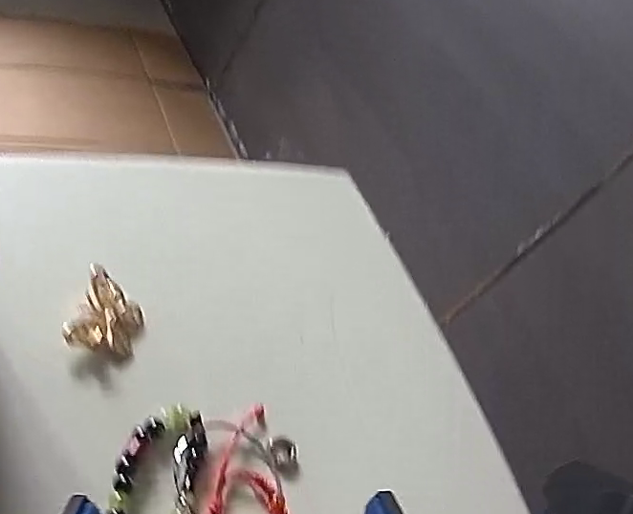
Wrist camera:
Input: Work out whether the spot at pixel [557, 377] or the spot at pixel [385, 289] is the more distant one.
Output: The spot at pixel [557, 377] is further.
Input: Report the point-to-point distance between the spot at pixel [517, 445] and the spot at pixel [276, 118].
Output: It comes to 721 millimetres.
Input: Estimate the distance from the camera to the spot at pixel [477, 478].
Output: 301 millimetres or so.
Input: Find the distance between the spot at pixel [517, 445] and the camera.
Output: Roughly 690 millimetres.
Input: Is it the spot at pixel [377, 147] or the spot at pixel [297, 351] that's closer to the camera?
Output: The spot at pixel [297, 351] is the nearer one.
